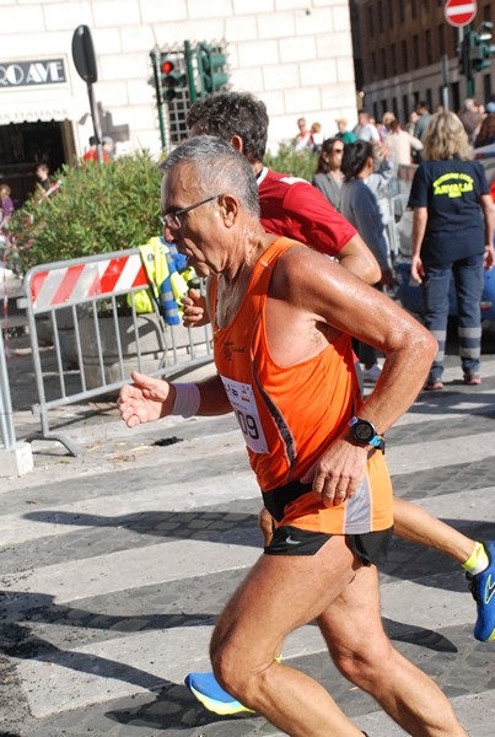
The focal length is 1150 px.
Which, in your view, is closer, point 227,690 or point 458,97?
point 227,690

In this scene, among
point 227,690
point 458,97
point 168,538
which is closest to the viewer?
point 227,690

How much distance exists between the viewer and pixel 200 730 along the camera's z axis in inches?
148

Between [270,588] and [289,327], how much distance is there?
0.64 metres

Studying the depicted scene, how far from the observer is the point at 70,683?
420 cm

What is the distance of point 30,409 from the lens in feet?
30.9

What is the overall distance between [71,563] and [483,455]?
256 cm

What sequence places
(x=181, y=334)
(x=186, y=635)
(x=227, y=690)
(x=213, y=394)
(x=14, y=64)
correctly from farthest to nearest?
(x=14, y=64) → (x=181, y=334) → (x=186, y=635) → (x=213, y=394) → (x=227, y=690)

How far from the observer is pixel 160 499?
6441mm

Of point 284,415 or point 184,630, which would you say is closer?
point 284,415

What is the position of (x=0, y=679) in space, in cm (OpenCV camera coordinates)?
(-92, 116, 429)

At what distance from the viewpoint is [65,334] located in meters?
10.6

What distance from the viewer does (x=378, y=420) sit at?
111 inches

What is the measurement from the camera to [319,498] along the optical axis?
2832mm

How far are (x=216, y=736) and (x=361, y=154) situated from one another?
5651 mm

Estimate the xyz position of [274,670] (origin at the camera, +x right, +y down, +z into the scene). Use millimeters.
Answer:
(64, 717, 2732)

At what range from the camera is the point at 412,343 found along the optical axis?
2.82 meters

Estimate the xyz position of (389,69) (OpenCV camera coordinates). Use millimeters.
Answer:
(9816, -20605, 79188)

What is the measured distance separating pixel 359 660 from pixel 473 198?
19.2 ft

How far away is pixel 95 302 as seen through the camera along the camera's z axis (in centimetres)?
859

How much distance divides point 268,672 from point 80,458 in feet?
16.4

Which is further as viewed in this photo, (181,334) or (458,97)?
(458,97)

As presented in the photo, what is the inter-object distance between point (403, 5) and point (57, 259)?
6870 centimetres
